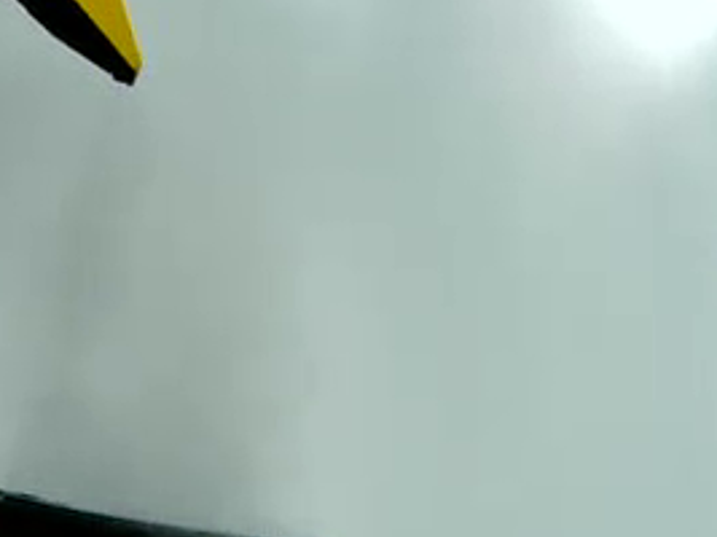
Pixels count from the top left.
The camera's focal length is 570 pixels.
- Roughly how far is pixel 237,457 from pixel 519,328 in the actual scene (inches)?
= 5.1
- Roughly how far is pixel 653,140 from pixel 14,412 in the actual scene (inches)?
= 15.0
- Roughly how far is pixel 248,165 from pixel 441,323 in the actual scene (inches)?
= 4.1
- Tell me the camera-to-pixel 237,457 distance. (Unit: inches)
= 7.3
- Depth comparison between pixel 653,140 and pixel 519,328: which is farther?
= pixel 653,140
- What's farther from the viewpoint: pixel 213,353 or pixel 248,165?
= pixel 248,165
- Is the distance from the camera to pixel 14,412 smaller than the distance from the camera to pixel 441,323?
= Yes.
